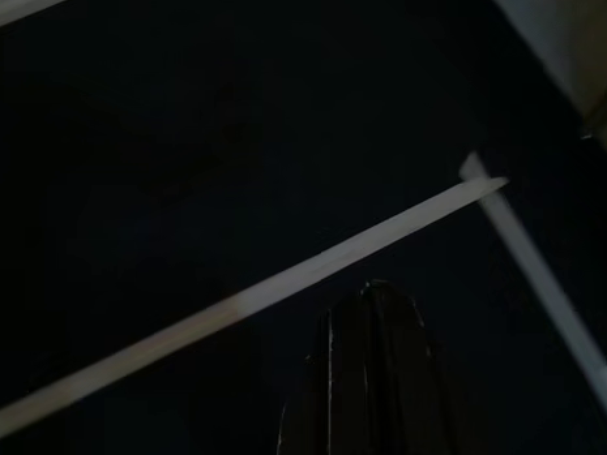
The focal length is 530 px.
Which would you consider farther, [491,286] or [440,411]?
[491,286]

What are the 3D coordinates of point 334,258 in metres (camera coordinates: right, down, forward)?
(0.040, 0.040, 0.680)

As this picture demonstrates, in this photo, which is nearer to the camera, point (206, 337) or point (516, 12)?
point (206, 337)

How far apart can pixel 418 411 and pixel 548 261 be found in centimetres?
66.9

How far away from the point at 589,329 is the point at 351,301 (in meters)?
0.664

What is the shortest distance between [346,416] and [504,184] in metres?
0.685

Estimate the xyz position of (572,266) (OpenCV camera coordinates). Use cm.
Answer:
(34.6, 5.0, 67.0)

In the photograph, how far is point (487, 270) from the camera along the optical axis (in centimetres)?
67.0

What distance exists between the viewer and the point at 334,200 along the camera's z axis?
700 millimetres

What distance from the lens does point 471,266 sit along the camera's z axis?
2.204ft

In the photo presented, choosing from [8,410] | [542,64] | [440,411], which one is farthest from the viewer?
[542,64]

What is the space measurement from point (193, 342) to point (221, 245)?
124mm

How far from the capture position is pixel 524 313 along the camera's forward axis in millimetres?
656

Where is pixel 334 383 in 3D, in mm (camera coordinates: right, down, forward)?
(5, 23, 78)

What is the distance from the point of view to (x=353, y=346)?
8.5 cm

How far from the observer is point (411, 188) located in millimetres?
701

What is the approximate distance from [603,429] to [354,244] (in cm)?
36.6

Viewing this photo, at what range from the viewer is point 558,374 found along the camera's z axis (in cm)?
63.8

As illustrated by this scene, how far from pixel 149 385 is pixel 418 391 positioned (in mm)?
630

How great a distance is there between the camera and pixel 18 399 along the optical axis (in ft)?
2.130

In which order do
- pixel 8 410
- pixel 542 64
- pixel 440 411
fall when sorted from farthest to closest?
pixel 542 64 > pixel 8 410 > pixel 440 411

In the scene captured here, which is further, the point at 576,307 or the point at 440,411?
the point at 576,307

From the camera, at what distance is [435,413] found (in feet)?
0.241
